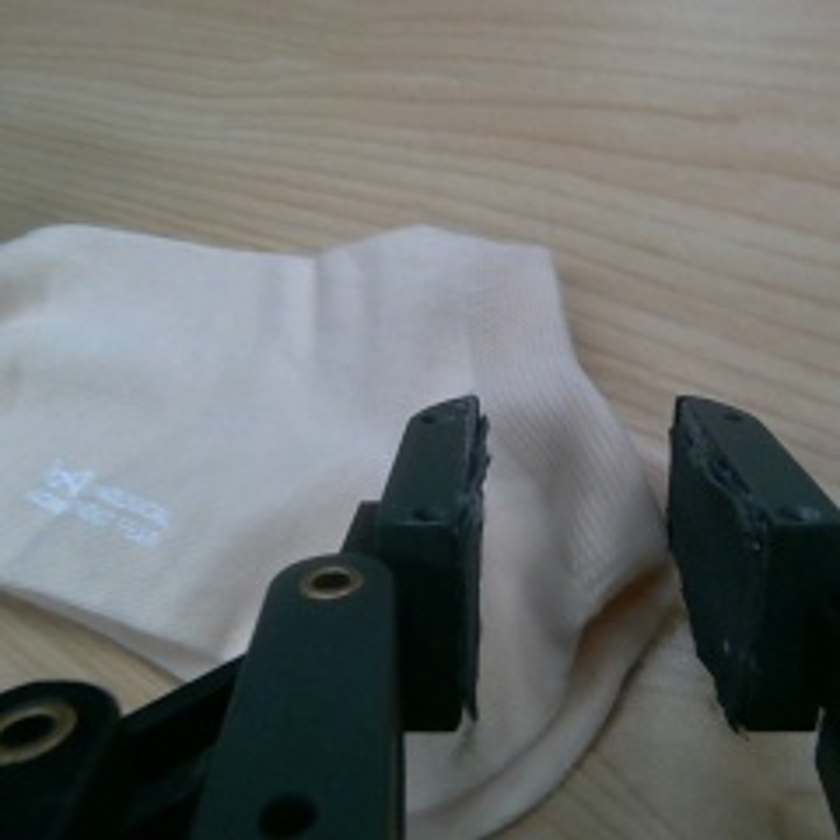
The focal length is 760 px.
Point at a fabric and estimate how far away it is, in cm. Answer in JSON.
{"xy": [106, 428], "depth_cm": 15.0}
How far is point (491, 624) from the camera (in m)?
0.10
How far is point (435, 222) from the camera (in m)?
0.18
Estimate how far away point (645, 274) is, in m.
0.15
